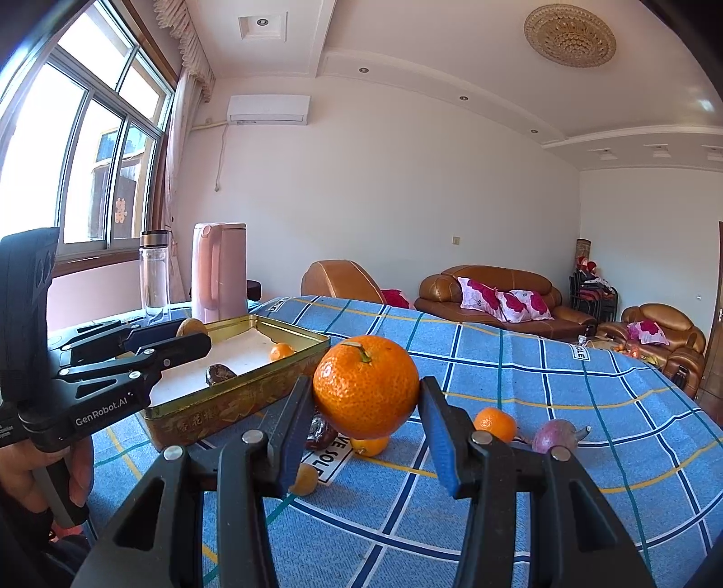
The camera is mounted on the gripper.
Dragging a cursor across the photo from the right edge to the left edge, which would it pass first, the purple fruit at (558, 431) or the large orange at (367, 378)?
The purple fruit.
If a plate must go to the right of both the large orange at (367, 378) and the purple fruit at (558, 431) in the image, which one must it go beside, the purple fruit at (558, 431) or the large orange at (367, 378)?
The purple fruit.
